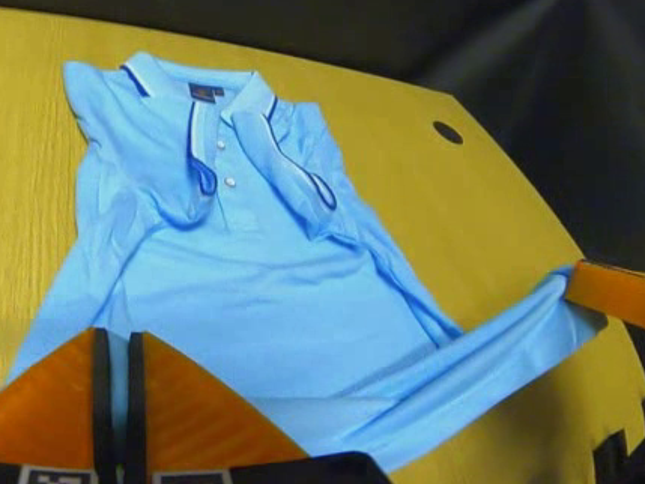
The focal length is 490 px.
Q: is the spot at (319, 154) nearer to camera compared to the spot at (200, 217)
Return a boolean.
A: False
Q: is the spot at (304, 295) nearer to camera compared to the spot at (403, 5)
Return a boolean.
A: True
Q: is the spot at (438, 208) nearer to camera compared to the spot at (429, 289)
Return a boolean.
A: False
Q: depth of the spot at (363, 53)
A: ~681 mm
